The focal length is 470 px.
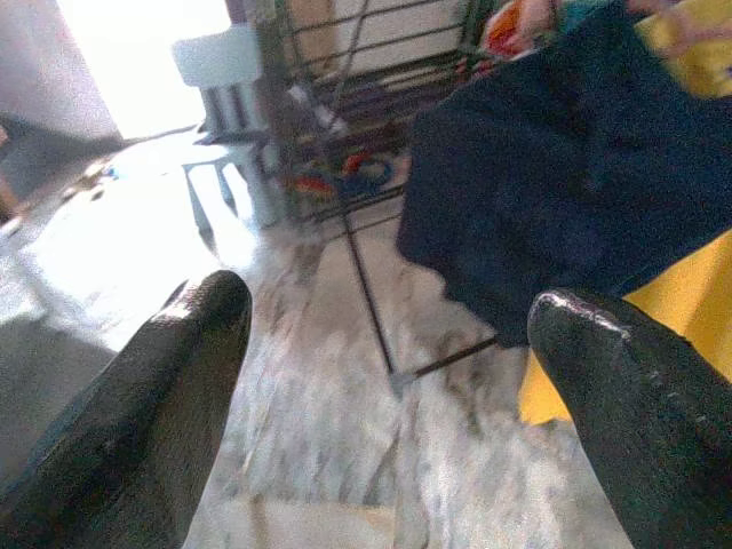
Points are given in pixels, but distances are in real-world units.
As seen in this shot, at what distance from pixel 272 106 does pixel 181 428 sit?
1.205m

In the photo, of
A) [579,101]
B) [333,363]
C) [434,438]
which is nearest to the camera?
[579,101]

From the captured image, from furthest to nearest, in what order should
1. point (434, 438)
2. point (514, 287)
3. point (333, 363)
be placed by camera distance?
point (333, 363) > point (434, 438) > point (514, 287)

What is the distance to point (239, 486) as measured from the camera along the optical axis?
0.891 metres

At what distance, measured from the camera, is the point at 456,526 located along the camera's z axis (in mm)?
782

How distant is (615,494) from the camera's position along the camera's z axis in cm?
7.5

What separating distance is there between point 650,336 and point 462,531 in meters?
0.826

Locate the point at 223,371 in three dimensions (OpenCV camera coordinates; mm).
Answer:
(-27, 18, 85)

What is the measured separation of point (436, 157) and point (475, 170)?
0.043m

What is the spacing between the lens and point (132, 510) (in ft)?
0.190

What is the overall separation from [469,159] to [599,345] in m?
0.373

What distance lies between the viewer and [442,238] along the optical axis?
0.508 metres

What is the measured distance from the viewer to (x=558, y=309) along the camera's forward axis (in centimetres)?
9.3

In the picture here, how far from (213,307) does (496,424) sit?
0.924 m

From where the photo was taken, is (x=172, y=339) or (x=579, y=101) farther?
(x=579, y=101)

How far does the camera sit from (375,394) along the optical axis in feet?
3.321

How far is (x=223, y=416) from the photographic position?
3.44 inches

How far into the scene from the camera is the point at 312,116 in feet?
3.068

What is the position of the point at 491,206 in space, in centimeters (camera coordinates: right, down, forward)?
(11.5, -6.5, 44.4)

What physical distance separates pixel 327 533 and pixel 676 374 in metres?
0.867

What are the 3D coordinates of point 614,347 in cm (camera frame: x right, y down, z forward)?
(4.0, 1.2, 7.6)

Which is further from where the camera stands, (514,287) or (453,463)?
(453,463)

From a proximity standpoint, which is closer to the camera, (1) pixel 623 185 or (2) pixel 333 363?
(1) pixel 623 185
